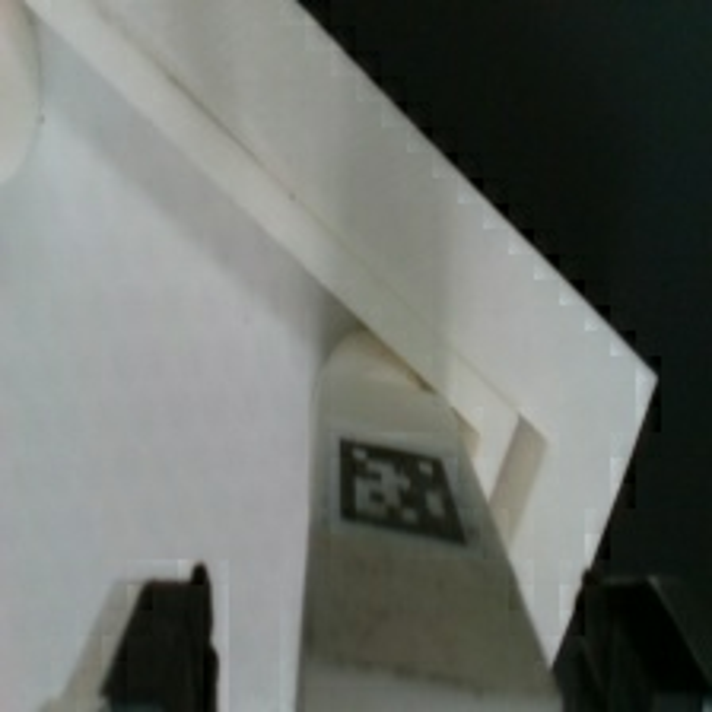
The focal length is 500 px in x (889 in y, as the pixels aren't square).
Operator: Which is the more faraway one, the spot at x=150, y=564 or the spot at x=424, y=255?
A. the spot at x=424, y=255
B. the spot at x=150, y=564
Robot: B
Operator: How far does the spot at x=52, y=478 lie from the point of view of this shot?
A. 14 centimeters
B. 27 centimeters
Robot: A
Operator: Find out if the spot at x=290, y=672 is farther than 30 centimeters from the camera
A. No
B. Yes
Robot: A
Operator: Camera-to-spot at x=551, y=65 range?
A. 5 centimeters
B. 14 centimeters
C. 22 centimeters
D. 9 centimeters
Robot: B
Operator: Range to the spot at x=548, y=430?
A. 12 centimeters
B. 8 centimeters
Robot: A
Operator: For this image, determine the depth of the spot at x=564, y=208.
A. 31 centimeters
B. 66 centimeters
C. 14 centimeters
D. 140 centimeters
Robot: C
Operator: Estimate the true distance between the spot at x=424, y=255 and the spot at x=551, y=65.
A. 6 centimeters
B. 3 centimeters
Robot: A
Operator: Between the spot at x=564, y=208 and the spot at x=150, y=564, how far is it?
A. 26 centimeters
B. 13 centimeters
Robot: B
